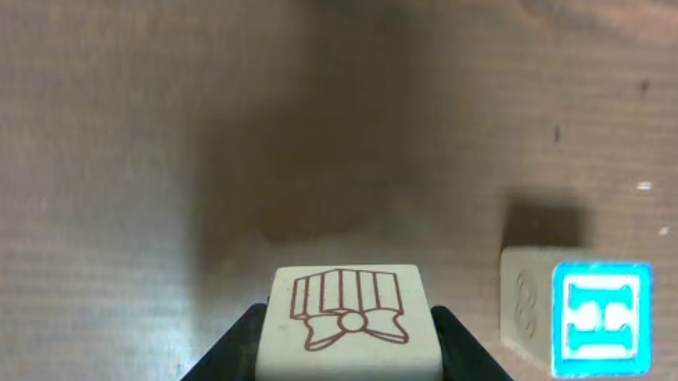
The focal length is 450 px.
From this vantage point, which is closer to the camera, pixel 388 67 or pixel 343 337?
pixel 343 337

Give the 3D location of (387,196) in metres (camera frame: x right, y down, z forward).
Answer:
(0.016, 0.002, 0.145)

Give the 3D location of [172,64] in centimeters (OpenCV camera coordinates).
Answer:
(-5.0, -3.8, 13.5)

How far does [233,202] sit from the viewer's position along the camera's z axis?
138 mm

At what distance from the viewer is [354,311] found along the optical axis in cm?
8.3

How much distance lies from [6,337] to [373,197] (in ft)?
0.371

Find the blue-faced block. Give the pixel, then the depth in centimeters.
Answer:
(581, 317), 12.0 centimeters

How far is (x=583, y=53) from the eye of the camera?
0.154 m

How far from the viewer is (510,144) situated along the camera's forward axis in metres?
0.150

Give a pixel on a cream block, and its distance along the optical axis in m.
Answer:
(348, 316), 0.081 m

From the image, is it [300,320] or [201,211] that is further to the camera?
[201,211]

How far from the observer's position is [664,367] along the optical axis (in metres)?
0.160

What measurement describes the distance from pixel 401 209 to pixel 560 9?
0.298ft

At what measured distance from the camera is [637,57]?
0.157 meters

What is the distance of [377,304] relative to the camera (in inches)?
3.31

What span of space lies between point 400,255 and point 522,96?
0.224 feet

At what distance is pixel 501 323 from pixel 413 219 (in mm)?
45

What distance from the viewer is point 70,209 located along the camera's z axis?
13.2cm

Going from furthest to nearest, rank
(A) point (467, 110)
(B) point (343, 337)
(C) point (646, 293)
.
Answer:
1. (A) point (467, 110)
2. (C) point (646, 293)
3. (B) point (343, 337)
